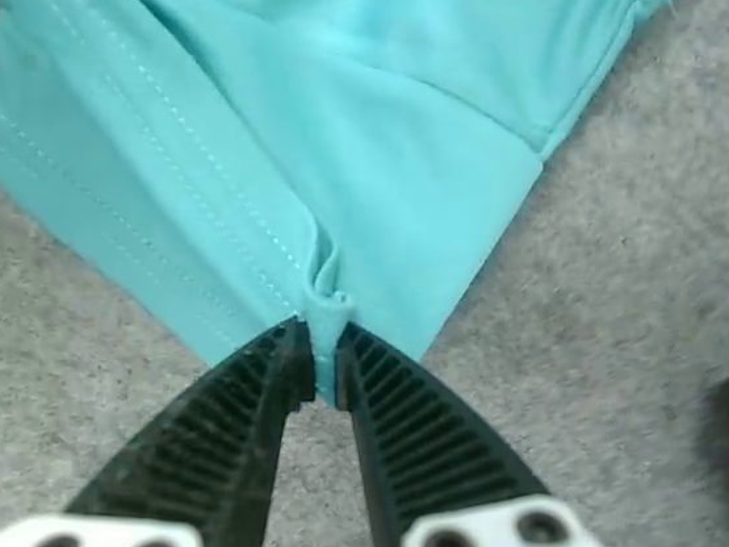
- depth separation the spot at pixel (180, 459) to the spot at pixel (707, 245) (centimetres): 9
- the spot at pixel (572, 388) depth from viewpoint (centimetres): 19
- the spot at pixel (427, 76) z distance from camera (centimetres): 16
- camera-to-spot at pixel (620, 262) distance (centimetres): 18
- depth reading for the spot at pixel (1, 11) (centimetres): 14
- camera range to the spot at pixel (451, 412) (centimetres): 10
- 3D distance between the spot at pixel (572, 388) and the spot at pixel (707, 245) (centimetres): 6
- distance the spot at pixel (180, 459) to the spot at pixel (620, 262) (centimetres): 14
